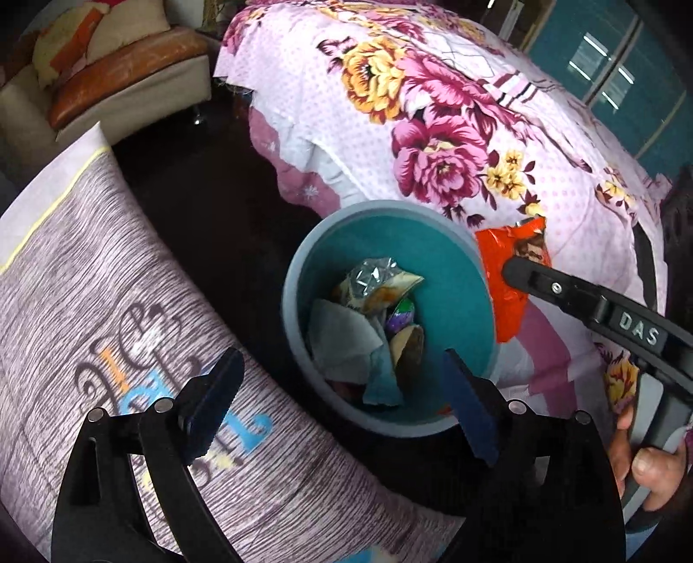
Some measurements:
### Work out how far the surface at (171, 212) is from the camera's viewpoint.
738 mm

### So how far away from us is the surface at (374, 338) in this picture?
300 mm

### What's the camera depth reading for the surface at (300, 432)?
134 mm

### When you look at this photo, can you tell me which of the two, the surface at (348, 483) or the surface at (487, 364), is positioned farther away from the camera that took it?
The surface at (487, 364)

